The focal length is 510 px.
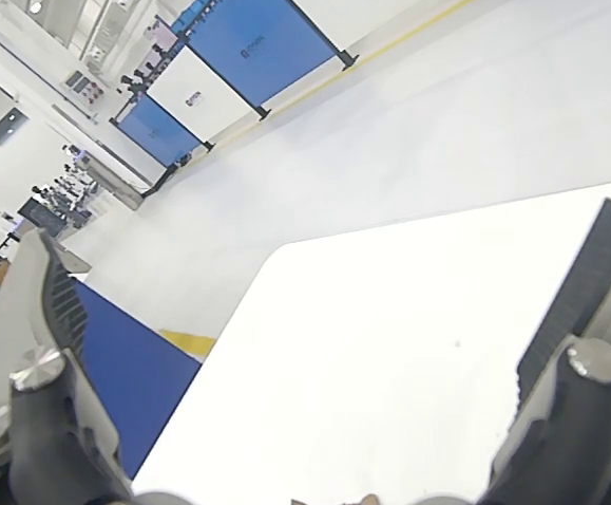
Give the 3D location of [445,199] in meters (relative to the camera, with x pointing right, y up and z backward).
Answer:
(0.551, 0.207, -1.930)

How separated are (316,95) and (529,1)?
78.17 inches

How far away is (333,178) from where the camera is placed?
283.4 centimetres

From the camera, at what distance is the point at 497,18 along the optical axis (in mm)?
2630

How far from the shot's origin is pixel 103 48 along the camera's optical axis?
548.1 cm

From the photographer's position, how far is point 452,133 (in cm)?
220.7

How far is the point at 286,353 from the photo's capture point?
2.370ft

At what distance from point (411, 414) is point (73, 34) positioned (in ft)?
20.764

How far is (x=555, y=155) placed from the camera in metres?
1.638

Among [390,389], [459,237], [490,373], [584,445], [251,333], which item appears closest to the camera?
[584,445]

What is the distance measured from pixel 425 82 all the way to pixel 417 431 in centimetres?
259.4

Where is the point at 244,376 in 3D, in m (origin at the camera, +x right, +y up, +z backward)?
(-0.083, -0.181, -0.766)

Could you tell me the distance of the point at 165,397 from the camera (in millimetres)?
1708

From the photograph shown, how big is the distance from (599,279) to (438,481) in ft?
1.332

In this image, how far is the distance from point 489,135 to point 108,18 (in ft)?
15.734

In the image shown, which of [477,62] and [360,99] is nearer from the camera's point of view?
[477,62]

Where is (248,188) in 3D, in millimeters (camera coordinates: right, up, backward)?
(-384, 486, -3780)

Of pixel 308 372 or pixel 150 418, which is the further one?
pixel 150 418

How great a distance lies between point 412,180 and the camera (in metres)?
2.198

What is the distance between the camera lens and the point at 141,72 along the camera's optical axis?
5.203 meters

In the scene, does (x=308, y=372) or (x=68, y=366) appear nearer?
(x=68, y=366)

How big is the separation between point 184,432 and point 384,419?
1.287 feet

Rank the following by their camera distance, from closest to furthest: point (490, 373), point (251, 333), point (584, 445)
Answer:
point (584, 445)
point (490, 373)
point (251, 333)
